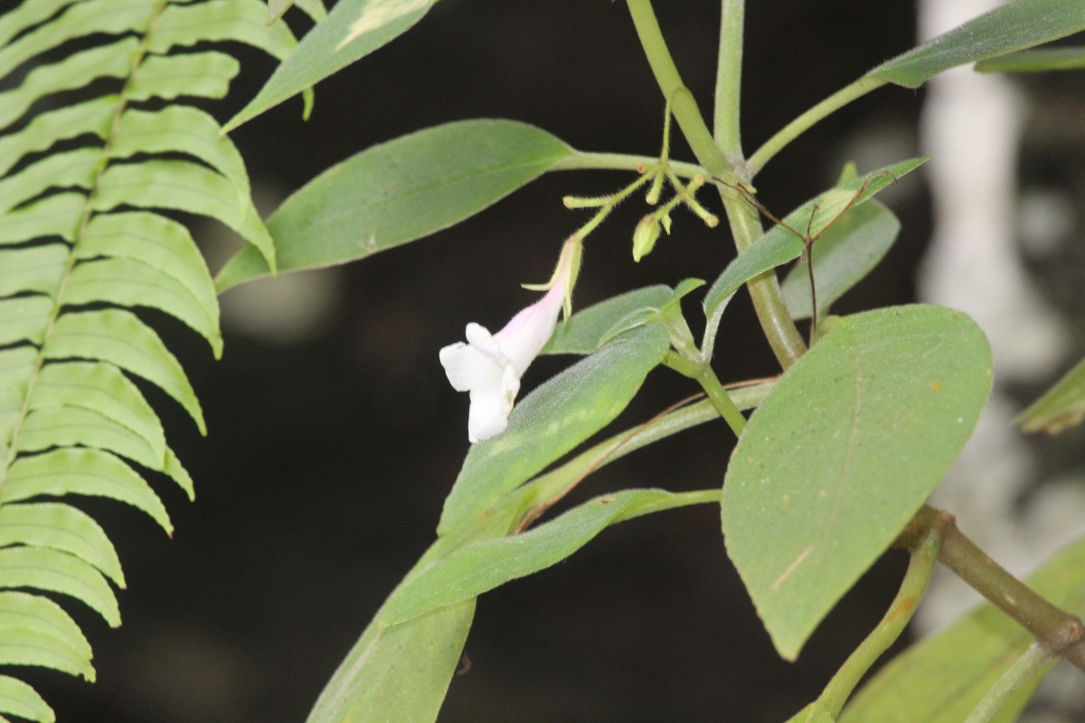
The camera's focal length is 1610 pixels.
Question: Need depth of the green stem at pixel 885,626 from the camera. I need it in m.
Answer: 0.200 meters

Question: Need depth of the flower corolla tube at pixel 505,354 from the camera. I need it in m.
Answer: 0.206 meters

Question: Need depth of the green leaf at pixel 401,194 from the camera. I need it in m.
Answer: 0.244 meters

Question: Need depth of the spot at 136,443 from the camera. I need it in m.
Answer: 0.240 meters

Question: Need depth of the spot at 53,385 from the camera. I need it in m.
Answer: 0.245 meters

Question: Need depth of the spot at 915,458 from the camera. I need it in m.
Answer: 0.161 meters

